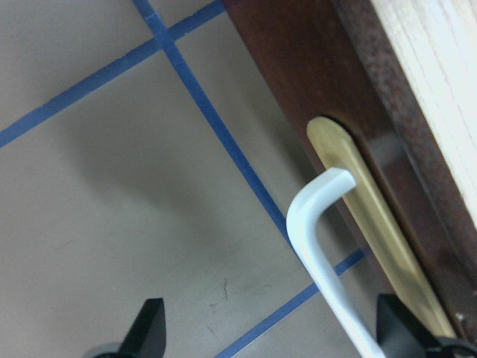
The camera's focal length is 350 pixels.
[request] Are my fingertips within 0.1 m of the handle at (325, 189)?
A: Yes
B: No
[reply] A: Yes
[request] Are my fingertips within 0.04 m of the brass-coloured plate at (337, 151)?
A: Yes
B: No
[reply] B: No
